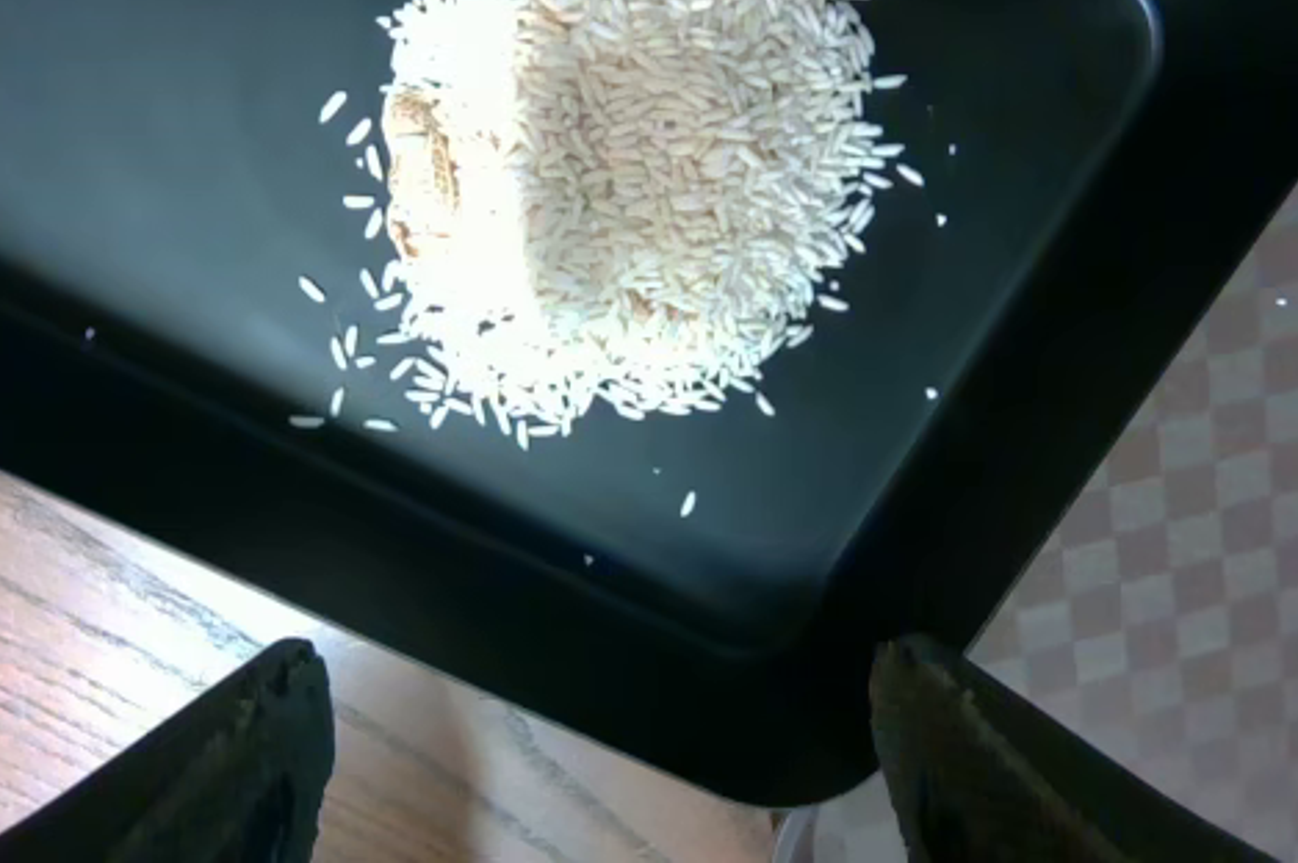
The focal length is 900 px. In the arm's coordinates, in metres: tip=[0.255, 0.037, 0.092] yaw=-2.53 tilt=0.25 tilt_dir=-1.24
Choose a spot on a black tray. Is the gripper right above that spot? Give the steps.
Black tray: pixel (26, 167)
Spot straight below the gripper: (558, 424)
Offset right in the picture ≈ -0.106 m
Offset up in the picture ≈ 0.053 m
Picture right, in the arm's axes = (cos(yaw), sin(yaw)) = (cos(-2.53), sin(-2.53)) = (-0.819, -0.574)
Picture up, in the arm's axes = (-sin(yaw), cos(yaw)) = (0.574, -0.819)
Move = offset right · picture right + offset up · picture up = -0.106 · (-0.819, -0.574) + 0.053 · (0.574, -0.819) = (0.117, 0.017) m
Target = tip + move = (0.255, 0.037) + (0.117, 0.017) = (0.372, 0.054) m
Distance to move = √(0.117² + 0.017²) = 0.118 m
Lined up (within 0.02 m)? 0.118 ≥ 0.02, so no
